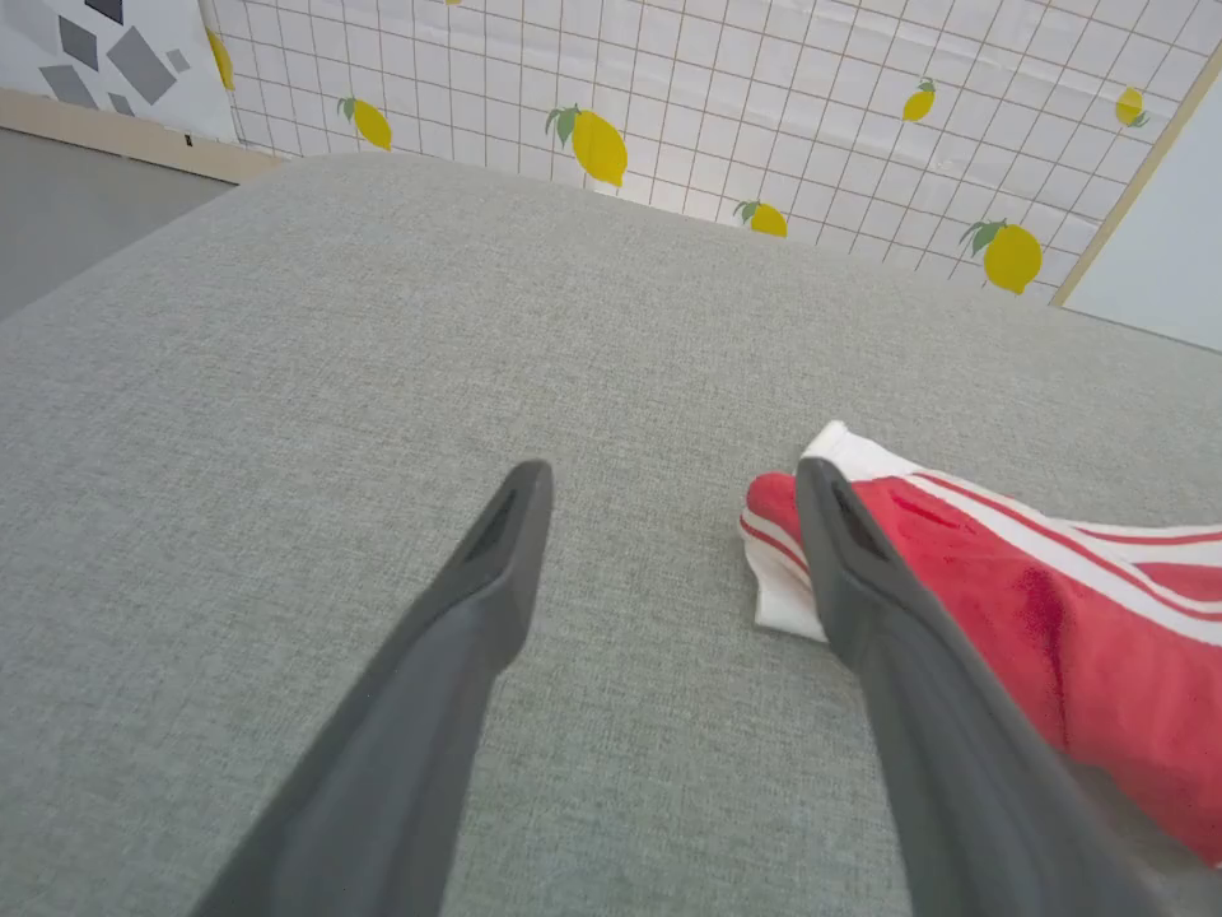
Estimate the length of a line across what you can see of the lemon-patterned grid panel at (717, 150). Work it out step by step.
Actual size ≈ 123.7 cm
Opposite edges: (259, 150), (1152, 150)
Size in the image = 1152 − 259 = 893 px
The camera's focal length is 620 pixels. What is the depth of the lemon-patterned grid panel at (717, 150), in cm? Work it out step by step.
Distance = focal length × actual size / size in the image = 620 × 123.7 / 893 = 85.9 cm
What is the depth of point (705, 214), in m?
0.89
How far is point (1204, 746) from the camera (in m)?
0.14
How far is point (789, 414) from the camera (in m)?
0.24
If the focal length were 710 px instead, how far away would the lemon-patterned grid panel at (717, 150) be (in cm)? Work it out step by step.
Distance = focal length × actual size / size in the image = 710 × 123.7 / 893 = 98.4 cm
